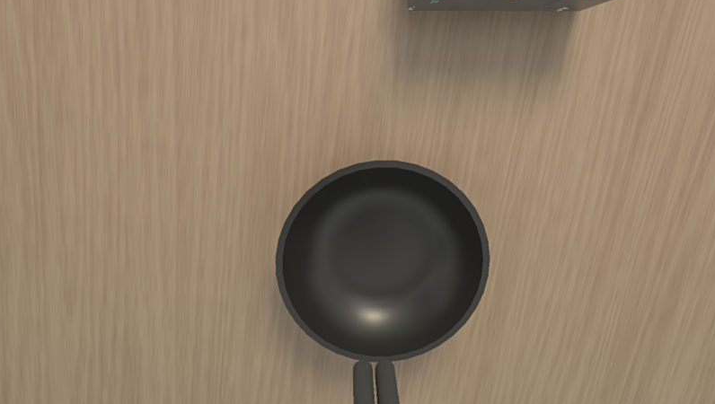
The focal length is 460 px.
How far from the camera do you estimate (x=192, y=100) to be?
0.690ft

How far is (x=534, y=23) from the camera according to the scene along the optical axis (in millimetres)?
207

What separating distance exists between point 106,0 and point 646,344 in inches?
12.22

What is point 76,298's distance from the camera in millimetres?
231

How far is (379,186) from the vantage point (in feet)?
0.700

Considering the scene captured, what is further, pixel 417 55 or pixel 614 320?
pixel 614 320

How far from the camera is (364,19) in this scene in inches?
8.05

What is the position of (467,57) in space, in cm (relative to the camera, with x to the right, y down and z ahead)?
(5.0, -6.5, 20.9)

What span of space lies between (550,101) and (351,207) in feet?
0.342

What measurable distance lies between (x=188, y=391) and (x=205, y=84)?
15.8 cm

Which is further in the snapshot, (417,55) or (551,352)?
(551,352)

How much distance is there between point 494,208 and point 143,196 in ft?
0.552

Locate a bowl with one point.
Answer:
(382, 260)

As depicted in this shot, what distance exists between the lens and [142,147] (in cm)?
21.5

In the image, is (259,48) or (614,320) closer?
(259,48)

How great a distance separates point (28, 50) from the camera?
20.4cm

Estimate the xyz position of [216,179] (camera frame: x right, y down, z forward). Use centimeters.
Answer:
(-6.6, -1.1, 21.9)

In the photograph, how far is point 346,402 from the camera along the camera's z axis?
0.816 ft
